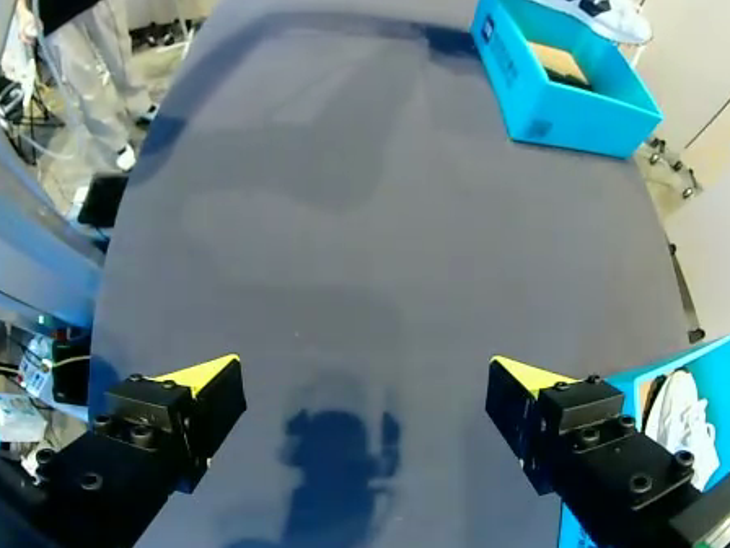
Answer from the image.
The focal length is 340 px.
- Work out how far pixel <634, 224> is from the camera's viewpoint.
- 48.7 cm.
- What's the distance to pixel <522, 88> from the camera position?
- Depth: 45.7 cm.
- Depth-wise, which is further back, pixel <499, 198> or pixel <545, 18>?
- Pixel <545, 18> is further away.
